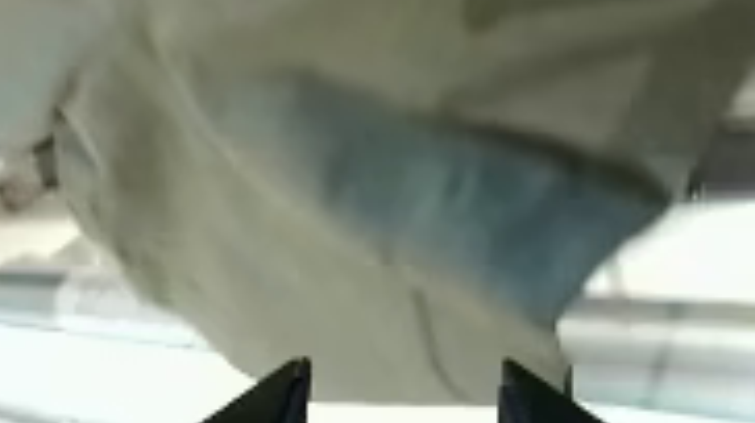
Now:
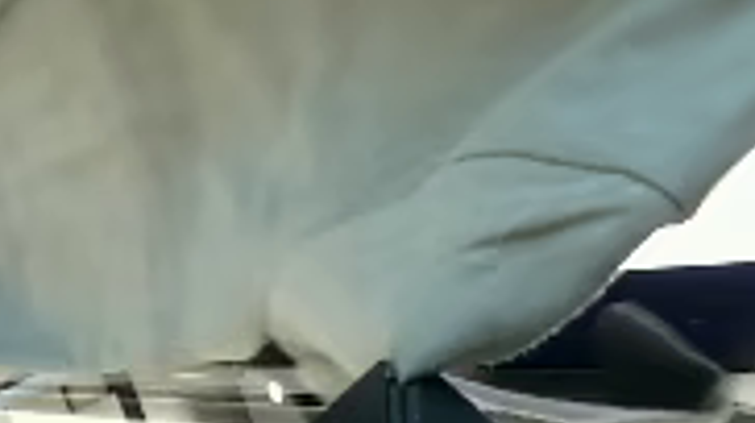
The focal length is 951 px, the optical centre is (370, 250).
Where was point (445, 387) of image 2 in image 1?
on the gripper
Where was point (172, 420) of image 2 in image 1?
out of view
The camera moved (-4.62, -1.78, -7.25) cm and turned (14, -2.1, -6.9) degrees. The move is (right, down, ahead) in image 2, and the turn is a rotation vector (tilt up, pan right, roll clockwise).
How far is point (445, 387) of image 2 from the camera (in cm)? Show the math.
Same point in image 1: it moves with the camera, so can't triangulate
Estimated depth ≈ 15.1 cm
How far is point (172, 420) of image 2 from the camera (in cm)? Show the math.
Same point in image 1: out of view, so can't triangulate
Estimated depth ≈ 46.4 cm
